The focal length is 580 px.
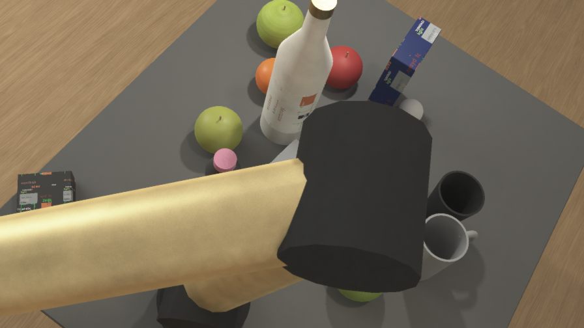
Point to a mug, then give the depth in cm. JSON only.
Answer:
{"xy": [444, 243], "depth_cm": 85.3}

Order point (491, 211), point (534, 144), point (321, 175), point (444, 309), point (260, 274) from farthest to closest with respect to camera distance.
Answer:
1. point (534, 144)
2. point (491, 211)
3. point (444, 309)
4. point (260, 274)
5. point (321, 175)

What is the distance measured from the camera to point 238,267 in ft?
1.274

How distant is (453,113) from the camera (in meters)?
1.007

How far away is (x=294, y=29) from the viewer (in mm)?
948

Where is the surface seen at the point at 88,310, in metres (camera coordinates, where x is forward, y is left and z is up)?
(0.771, 0.270, -0.194)

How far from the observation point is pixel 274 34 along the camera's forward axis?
3.102ft

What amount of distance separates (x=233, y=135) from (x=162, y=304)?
0.277m

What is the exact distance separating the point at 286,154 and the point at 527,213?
41.0 cm

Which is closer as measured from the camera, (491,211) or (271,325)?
(271,325)

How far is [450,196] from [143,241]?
619mm

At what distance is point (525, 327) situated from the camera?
1.583 metres

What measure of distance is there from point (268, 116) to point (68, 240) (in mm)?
519

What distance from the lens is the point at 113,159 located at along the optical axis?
86.5cm

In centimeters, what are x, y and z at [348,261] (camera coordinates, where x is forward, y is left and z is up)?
(36.3, -3.5, -6.1)

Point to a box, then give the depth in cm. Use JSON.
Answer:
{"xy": [405, 62], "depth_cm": 81.3}

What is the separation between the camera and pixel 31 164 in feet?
5.046

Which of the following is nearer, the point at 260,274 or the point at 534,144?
the point at 260,274

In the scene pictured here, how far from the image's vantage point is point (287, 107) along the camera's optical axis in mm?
822

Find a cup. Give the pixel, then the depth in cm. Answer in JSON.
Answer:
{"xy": [456, 196], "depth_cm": 88.6}

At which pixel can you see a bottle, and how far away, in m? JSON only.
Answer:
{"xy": [298, 75], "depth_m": 0.753}
